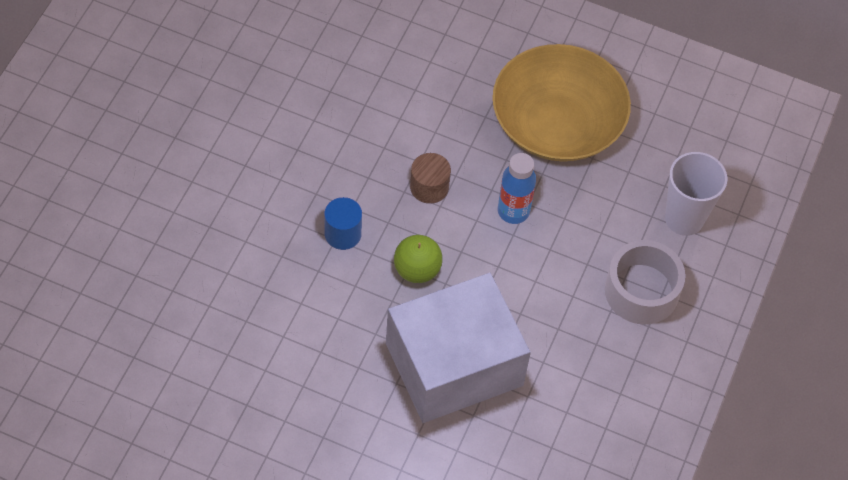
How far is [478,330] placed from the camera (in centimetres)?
215.5

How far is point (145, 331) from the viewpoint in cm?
223.7

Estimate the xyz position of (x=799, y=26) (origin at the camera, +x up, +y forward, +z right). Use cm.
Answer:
(42.8, 367.1, 75.2)

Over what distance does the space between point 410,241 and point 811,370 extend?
1273 mm

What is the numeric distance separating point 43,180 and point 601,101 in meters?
0.732

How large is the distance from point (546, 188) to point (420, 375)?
36.9 cm

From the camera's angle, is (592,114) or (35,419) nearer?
(35,419)

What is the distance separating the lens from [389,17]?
249.2 cm

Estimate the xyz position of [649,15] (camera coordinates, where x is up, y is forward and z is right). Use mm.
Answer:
(449, 3667, 451)

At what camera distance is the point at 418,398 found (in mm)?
2167

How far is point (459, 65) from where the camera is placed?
2457 mm

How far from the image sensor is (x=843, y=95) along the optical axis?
359.1 cm

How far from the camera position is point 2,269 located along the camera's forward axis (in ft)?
7.450

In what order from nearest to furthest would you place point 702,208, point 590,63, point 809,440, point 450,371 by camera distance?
point 450,371 → point 702,208 → point 590,63 → point 809,440

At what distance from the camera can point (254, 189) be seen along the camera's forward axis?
2.346 meters

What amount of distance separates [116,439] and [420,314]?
388mm

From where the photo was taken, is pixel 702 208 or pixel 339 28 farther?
pixel 339 28
